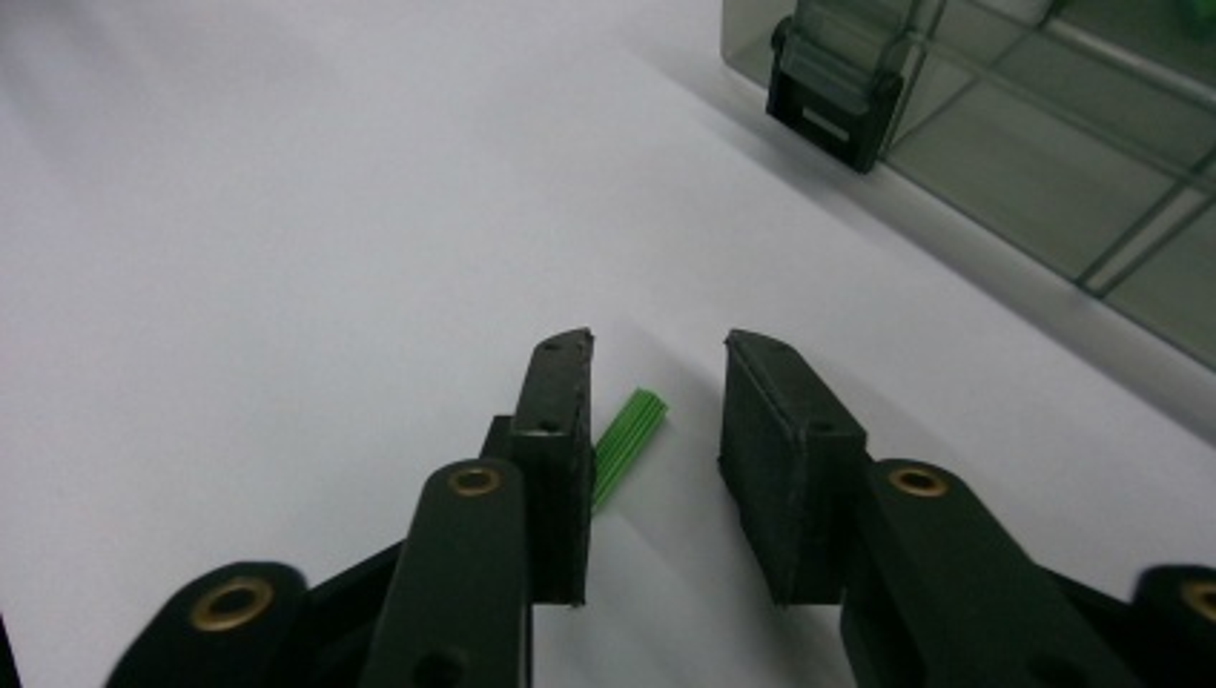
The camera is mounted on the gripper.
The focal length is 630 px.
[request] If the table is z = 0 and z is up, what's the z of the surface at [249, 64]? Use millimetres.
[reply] 0 mm
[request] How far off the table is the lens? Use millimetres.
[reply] 109 mm
